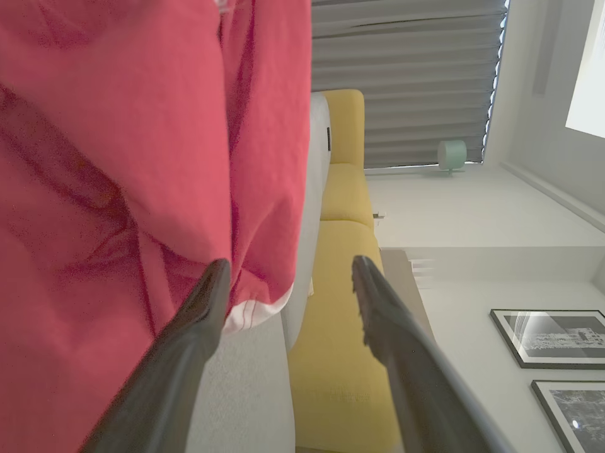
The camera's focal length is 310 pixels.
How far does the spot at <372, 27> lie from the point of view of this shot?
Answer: Maybe 10.7 feet.
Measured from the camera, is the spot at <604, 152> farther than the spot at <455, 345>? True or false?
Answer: True
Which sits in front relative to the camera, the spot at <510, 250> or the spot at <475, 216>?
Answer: The spot at <510, 250>, it seems.
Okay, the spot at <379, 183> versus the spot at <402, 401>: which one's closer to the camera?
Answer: The spot at <402, 401> is nearer the lens.
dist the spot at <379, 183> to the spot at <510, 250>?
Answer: Just about 5.0 feet.
